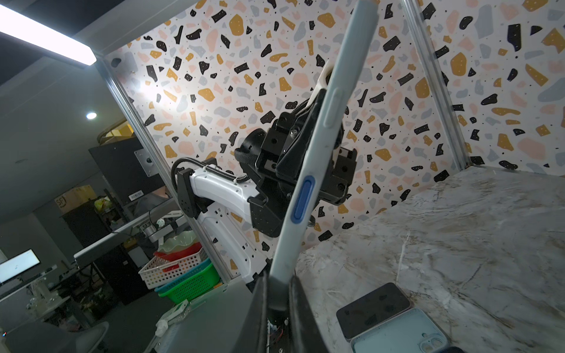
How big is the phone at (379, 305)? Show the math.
Physical size ~ 14.7 cm
Opposite edges: (340, 326), (403, 293)
Size in pixels = sqrt((403 - 340)**2 + (326 - 293)**2) = 71 px
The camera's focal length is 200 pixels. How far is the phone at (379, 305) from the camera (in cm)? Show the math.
Distance from the camera = focal length * physical size / size in pixels = 200 * 14.7 / 71 = 41.4 cm
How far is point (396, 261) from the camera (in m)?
0.505
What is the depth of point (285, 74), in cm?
74.3
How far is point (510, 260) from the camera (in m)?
0.378
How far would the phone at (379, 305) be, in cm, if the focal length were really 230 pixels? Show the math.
Distance from the camera = focal length * physical size / size in pixels = 230 * 14.7 / 71 = 47.6 cm
